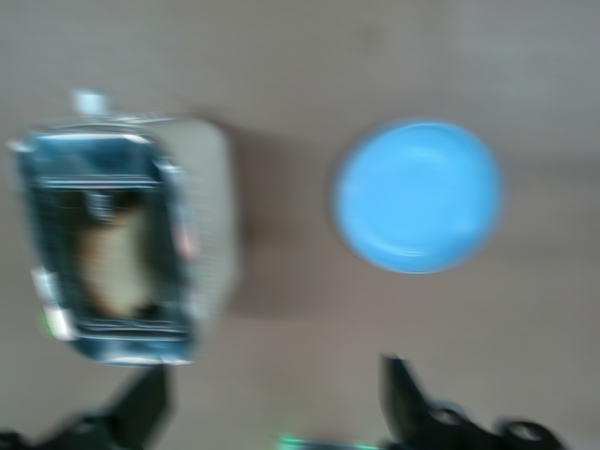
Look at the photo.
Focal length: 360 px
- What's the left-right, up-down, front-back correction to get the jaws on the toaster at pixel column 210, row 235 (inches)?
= left: 3.5; up: 1.4; forward: 9.0
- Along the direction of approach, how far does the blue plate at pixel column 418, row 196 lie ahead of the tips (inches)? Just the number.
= 12.7
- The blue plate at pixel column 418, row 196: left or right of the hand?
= right
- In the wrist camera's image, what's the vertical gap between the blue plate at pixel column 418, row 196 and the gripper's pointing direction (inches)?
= up: 3.0
